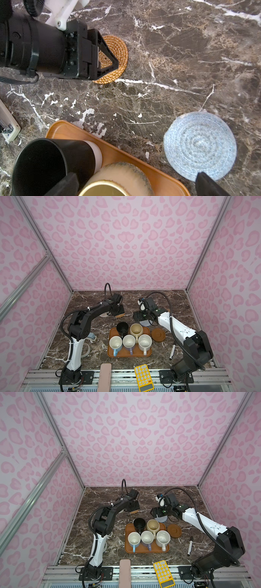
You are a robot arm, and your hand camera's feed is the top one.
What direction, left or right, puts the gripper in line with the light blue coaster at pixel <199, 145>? right
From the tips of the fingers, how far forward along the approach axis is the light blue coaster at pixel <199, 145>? about 96 millimeters
